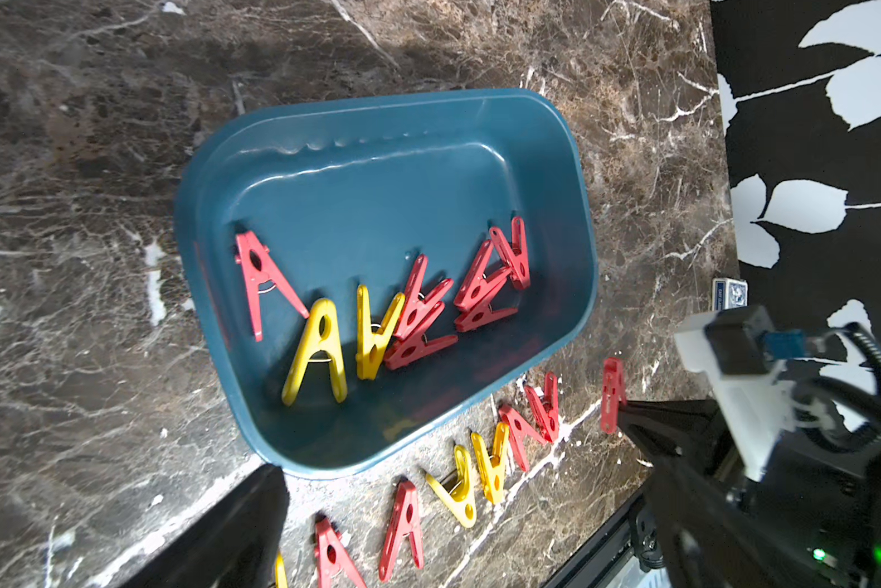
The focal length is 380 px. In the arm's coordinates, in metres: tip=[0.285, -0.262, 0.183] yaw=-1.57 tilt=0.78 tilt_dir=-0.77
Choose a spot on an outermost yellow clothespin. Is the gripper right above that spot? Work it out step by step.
Outermost yellow clothespin: at (322, 326)
Where the gripper would land: (314, 368)
Error right in the image ≈ 0.005 m
Error up in the image ≈ 0.023 m
Image right, in the arm's axes = (cos(yaw), sin(yaw)) = (cos(-1.57), sin(-1.57)) = (0.001, -1.000)
Image up, in the arm's axes = (-sin(yaw), cos(yaw)) = (1.000, 0.001)
Move = error right · image right + error up · image up = 0.005 · (0.001, -1.000) + 0.023 · (1.000, 0.001) = (0.023, -0.005) m
Goal = tip + move = (0.285, -0.262) + (0.023, -0.005) = (0.308, -0.267) m
Distance to move = √(0.023² + (-0.005)²) = 0.024 m
Lined up (within 0.02 m)? 0.024 ≥ 0.02, so no
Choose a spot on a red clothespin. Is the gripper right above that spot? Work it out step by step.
Red clothespin: at (259, 268)
Where the gripper would land: (314, 368)
Error right in the image ≈ -0.030 m
Error up in the image ≈ 0.055 m
Image right, in the arm's axes = (cos(yaw), sin(yaw)) = (cos(-1.57), sin(-1.57)) = (0.001, -1.000)
Image up, in the arm's axes = (-sin(yaw), cos(yaw)) = (1.000, 0.001)
Move = error right · image right + error up · image up = -0.030 · (0.001, -1.000) + 0.055 · (1.000, 0.001) = (0.055, 0.030) m
Goal = tip + move = (0.285, -0.262) + (0.055, 0.030) = (0.340, -0.232) m
Distance to move = √(0.055² + 0.030²) = 0.063 m
Lined up (within 0.02 m)? 0.063 ≥ 0.02, so no
